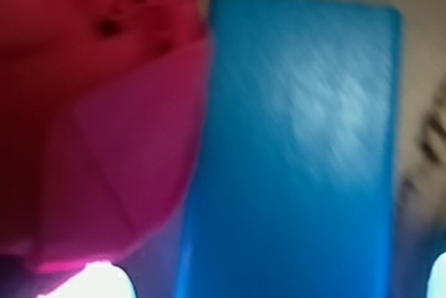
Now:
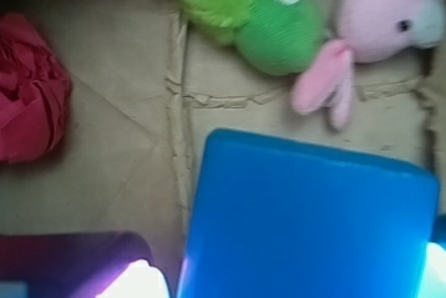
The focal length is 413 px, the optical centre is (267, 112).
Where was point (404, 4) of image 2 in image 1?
out of view
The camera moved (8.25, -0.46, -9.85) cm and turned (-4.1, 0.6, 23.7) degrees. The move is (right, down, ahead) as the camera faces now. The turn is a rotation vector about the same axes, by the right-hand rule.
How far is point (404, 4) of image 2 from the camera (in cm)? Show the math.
Match in image 1: out of view, so can't triangulate
Estimated depth ≈ 15.3 cm
